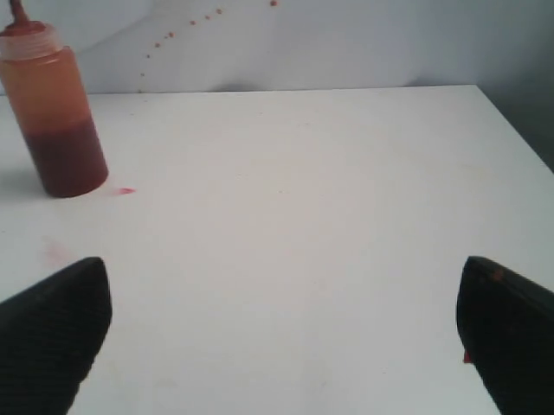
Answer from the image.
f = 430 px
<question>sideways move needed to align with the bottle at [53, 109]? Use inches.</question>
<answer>About 8.5 in to the left.</answer>
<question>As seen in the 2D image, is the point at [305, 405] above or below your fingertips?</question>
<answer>The point at [305, 405] appears below the fingertips in the 2D image.</answer>
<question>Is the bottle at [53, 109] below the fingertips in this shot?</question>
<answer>No.</answer>
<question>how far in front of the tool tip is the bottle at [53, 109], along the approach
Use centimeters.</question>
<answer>32.2 cm in the pointing direction.</answer>
